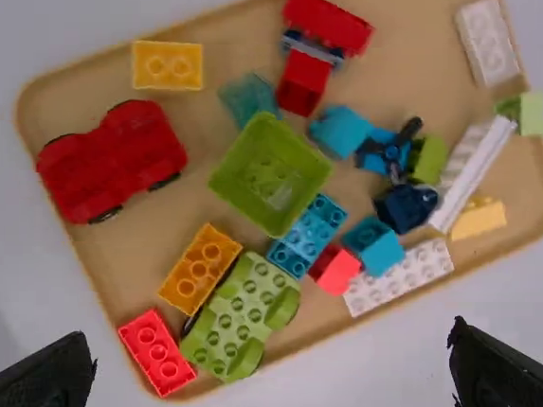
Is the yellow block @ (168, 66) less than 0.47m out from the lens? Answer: Yes
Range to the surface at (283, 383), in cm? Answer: Approximately 30.6cm
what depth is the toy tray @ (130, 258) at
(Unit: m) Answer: Approximately 0.284m
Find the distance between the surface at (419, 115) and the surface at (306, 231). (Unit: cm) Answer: Approximately 13.6cm
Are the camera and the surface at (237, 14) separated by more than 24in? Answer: No
